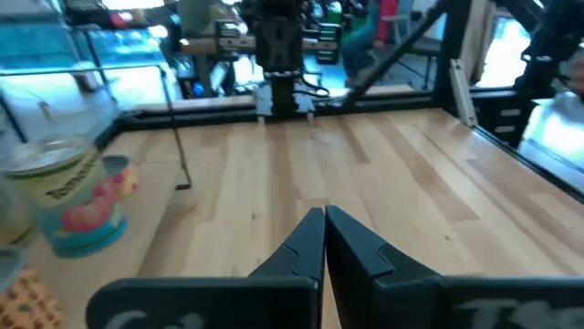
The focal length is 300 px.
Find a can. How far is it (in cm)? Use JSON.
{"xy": [53, 169], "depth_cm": 23.4}
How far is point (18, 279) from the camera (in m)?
0.193
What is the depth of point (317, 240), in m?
0.077
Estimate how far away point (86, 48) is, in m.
3.621
